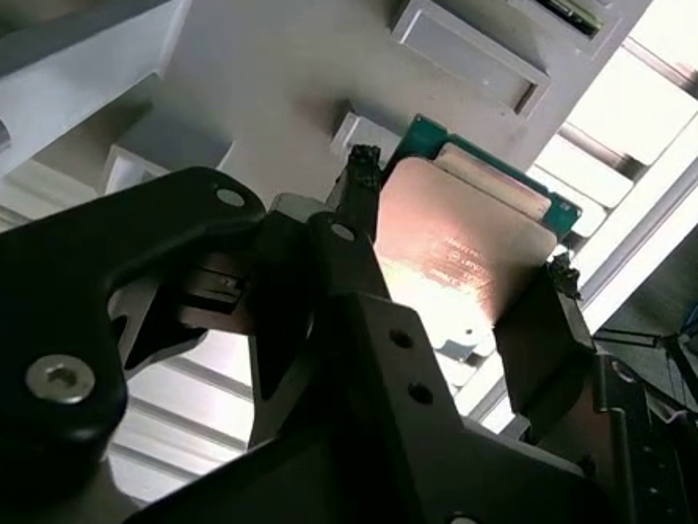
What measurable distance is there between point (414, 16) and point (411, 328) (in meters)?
0.155

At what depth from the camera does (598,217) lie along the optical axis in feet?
0.869

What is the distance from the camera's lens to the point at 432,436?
7.2 cm

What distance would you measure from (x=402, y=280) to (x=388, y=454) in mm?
82

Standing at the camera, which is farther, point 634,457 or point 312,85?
point 312,85

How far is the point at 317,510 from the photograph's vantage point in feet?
0.218

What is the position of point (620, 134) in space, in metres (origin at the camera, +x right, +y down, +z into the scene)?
(0.110, -0.052, 0.245)

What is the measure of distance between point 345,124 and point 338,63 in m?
0.023

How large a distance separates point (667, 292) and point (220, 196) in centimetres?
136.0

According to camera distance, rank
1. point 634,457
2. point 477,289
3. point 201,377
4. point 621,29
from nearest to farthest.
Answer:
1. point 634,457
2. point 477,289
3. point 621,29
4. point 201,377

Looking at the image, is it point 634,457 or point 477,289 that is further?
point 477,289

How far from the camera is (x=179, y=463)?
36.7cm

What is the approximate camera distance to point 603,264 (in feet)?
0.911

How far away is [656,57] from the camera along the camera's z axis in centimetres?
22.9

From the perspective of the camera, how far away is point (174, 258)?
9.5 centimetres

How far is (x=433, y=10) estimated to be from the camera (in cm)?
21.0

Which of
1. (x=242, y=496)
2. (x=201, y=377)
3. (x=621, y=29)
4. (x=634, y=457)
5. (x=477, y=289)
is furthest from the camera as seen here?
(x=201, y=377)

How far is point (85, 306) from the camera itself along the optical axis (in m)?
0.076

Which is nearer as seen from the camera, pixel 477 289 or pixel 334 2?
pixel 477 289

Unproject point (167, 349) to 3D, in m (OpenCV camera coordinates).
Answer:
(-0.030, 0.014, 0.106)

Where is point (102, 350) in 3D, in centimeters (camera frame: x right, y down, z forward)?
(-2.7, 1.0, 7.1)

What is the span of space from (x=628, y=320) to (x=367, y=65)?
1.255 metres

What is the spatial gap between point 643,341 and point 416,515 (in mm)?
1307
